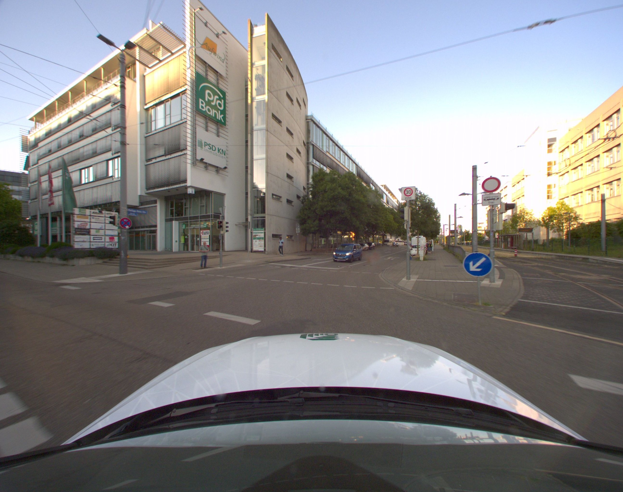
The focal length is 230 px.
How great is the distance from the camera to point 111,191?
3122 centimetres

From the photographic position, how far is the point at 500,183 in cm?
855

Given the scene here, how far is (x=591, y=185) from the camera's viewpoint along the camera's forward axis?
36.2 metres

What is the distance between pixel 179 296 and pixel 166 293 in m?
0.86

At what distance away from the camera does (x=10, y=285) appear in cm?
999

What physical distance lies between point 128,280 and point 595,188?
2321 inches

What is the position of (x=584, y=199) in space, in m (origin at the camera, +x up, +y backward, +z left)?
(7.54, -37.60, -45.13)

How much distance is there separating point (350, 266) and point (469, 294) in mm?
10864

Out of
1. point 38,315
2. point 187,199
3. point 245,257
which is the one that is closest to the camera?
point 38,315

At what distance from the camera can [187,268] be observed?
599 inches

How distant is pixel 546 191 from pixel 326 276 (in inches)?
2337

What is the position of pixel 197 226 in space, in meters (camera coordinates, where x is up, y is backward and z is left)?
(2.22, -26.71, 12.97)

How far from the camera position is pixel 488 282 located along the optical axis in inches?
363

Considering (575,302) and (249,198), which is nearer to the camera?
(575,302)

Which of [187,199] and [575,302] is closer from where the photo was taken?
[575,302]

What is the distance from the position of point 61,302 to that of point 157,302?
2.85 m

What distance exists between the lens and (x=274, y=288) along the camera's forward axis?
893 centimetres

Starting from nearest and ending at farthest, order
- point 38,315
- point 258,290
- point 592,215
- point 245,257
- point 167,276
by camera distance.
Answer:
point 38,315 < point 258,290 < point 167,276 < point 245,257 < point 592,215

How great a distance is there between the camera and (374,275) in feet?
41.8

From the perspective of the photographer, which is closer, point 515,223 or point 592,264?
point 592,264

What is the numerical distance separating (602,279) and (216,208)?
92.0 feet

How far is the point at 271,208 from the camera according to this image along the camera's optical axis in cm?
2487

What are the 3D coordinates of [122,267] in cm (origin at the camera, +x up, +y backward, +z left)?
(-140, -1594, 1274)
